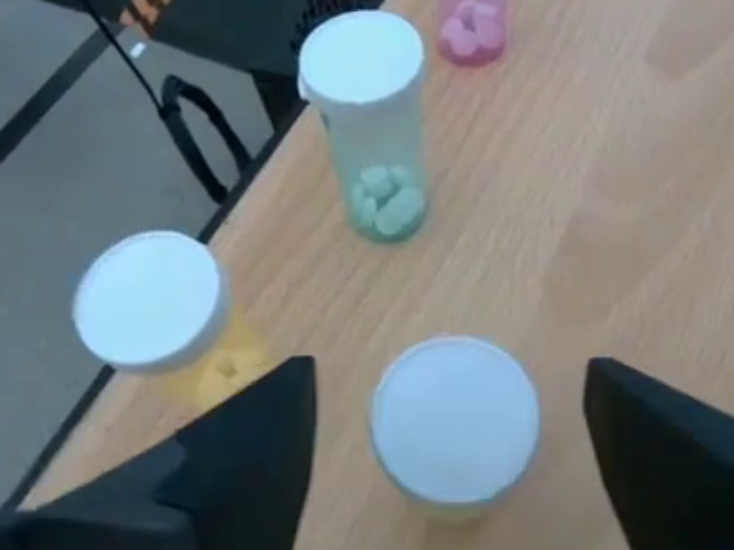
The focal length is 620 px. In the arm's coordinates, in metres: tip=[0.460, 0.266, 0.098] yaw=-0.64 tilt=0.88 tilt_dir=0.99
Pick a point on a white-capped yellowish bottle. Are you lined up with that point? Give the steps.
White-capped yellowish bottle: pixel (453, 421)
Going straight down, the gripper lands at: (450, 394)
Gap right in the picture: about 0.000 m
Gap up in the picture: about -0.009 m
Picture right, in the arm's axes = (cos(yaw), sin(yaw)) = (cos(-0.64), sin(-0.64)) = (0.802, -0.597)
Picture up, in the arm's axes = (-sin(yaw), cos(yaw)) = (0.597, 0.802)
Move = gap right * picture right + gap up * picture up = 0.000 * (0.802, -0.597) + (-0.009) * (0.597, 0.802) = (-0.005, -0.007) m
Target = tip + move = (0.460, 0.266) + (-0.005, -0.007) = (0.455, 0.259) m
Length of the move = sqrt((-0.005)^2 + (-0.007)^2) = 0.009 m
Lined up (within 0.02 m)? 0.009 < 0.02, so yes
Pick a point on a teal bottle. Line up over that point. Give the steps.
Teal bottle: pixel (364, 119)
Going straight down, the gripper lands at: (450, 394)
Gap right in the picture: about -0.016 m
Gap up in the picture: about 0.060 m
Picture right, in the arm's axes = (cos(yaw), sin(yaw)) = (cos(-0.64), sin(-0.64)) = (0.802, -0.597)
Picture up, in the arm's axes = (-sin(yaw), cos(yaw)) = (0.597, 0.802)
Move = gap right * picture right + gap up * picture up = -0.016 * (0.802, -0.597) + 0.060 * (0.597, 0.802) = (0.023, 0.058) m
Target = tip + move = (0.460, 0.266) + (0.023, 0.058) = (0.483, 0.324) m
Length of the move = sqrt(0.023^2 + 0.058^2) = 0.062 m
Already lined up (within 0.02 m)? 0.062 >= 0.02, so no
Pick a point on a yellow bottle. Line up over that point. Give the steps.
Yellow bottle: pixel (151, 300)
Going straight down, the gripper lands at: (450, 394)
Gap right in the picture: about -0.052 m
Gap up in the picture: about 0.013 m
Picture right, in the arm's axes = (cos(yaw), sin(yaw)) = (cos(-0.64), sin(-0.64)) = (0.802, -0.597)
Picture up, in the arm's axes = (-sin(yaw), cos(yaw)) = (0.597, 0.802)
Move = gap right * picture right + gap up * picture up = -0.052 * (0.802, -0.597) + 0.013 * (0.597, 0.802) = (-0.034, 0.041) m
Target = tip + move = (0.460, 0.266) + (-0.034, 0.041) = (0.426, 0.307) m
Length of the move = sqrt((-0.034)^2 + 0.041^2) = 0.053 m
Already lined up (within 0.02 m)? 0.053 >= 0.02, so no
